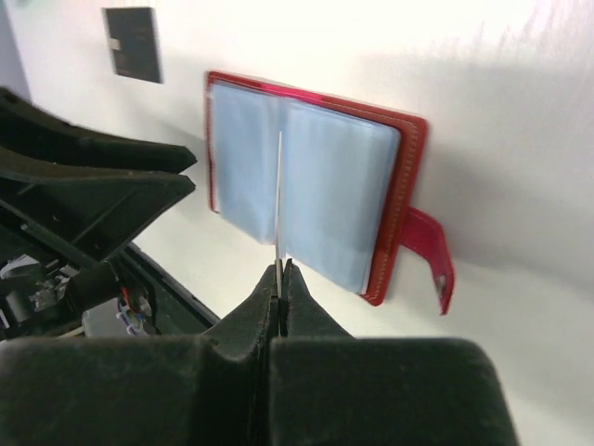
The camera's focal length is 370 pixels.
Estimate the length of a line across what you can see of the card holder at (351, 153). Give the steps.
Physical span ≈ 10.0 cm
Edge pixels: (311, 267), (347, 101)
Span in the image = √((347 − 311)² + (267 − 101)²) = 170 px
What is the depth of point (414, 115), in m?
0.16
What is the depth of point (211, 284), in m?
0.35
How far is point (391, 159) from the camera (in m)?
0.17
